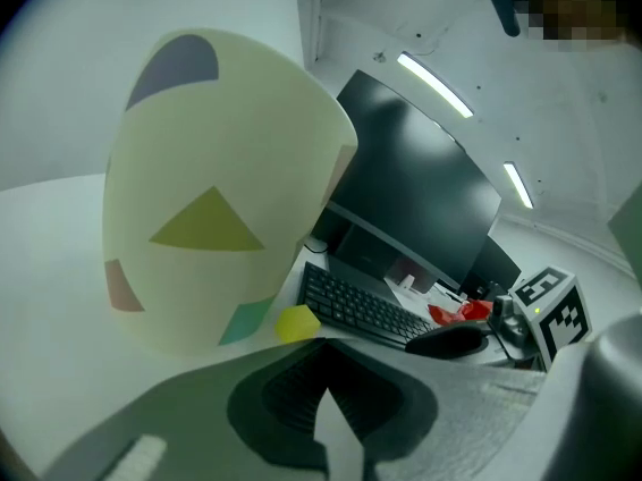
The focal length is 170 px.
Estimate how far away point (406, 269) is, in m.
0.59
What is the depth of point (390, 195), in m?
0.34
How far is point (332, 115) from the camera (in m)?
0.07
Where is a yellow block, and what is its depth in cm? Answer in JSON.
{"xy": [295, 325], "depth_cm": 14.9}
